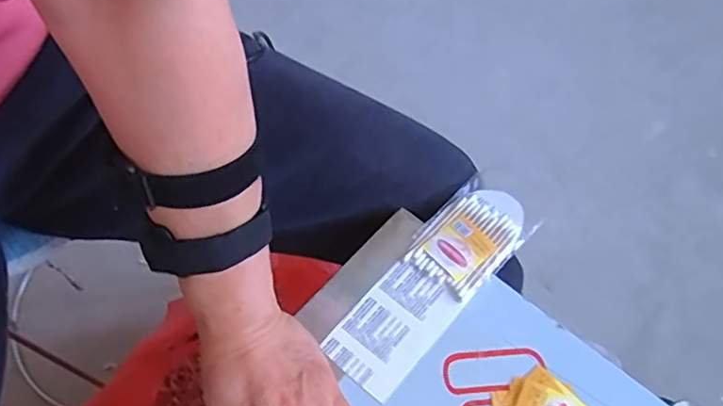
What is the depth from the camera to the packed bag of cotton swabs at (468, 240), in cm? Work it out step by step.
Edges: (513, 197), (437, 283)
Physical size parallel to the image plane ≈ 8.7 cm
Size in the image = √((513 − 437)² + (283 − 197)²) = 115 px
Focal length ≈ 580 px
Distance from the camera = focal length × physical size ÷ size in the image = 580 × 8.7 ÷ 115 = 43.9 cm
